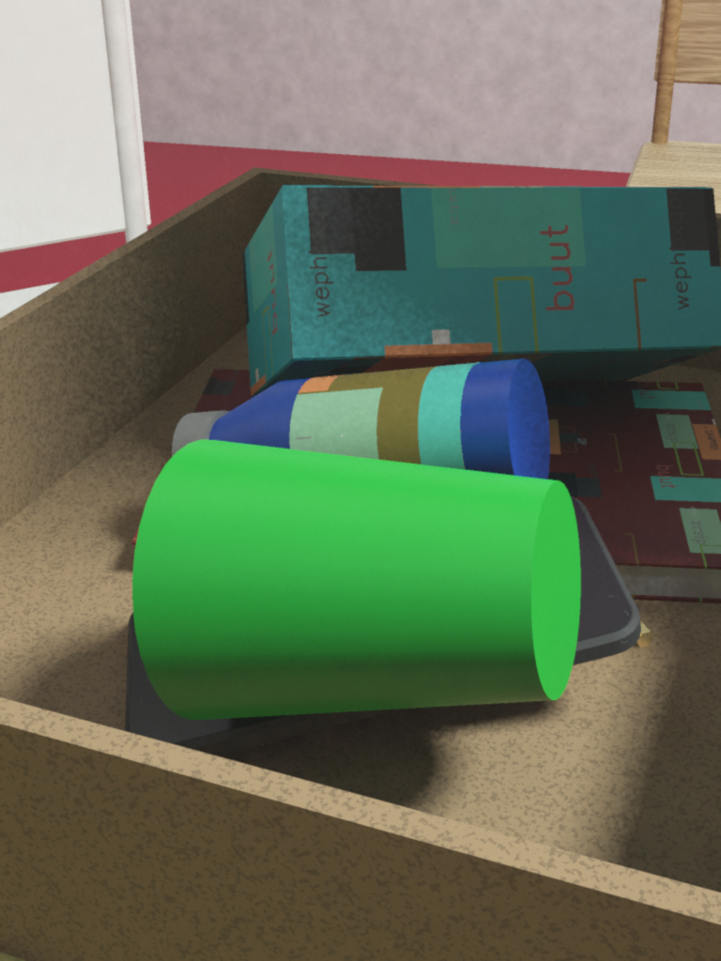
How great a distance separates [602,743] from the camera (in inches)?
14.09

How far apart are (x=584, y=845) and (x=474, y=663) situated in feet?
0.23

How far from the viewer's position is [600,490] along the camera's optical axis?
45.5 cm

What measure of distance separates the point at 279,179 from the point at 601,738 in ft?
1.17

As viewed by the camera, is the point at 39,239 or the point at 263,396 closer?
the point at 263,396

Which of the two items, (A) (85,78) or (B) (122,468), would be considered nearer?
(B) (122,468)

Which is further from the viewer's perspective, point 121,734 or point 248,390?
point 248,390

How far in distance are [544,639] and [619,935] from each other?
0.08 meters

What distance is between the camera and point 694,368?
1.909 feet

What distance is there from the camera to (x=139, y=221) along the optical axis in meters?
1.58

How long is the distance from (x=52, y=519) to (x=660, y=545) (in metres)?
0.22

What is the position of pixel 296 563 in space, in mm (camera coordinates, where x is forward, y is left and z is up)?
(294, 15, -20)

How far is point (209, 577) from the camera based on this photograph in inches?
11.78

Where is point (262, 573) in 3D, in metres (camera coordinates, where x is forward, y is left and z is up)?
(0.296, 0.023, -0.022)

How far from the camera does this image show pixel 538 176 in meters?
3.61

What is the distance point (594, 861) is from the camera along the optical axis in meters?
0.23

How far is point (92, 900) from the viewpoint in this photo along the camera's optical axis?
0.907 feet
